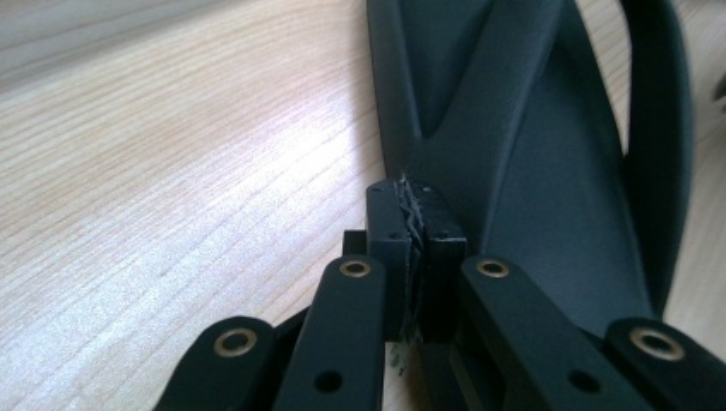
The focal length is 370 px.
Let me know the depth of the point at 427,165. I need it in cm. 11.9 cm
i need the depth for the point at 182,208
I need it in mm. 123 mm
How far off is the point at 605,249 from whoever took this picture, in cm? 15.9 cm
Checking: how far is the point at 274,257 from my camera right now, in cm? 12.6 cm
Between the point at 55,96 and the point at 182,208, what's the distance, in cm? 5.7 cm
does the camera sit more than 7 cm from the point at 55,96 yes
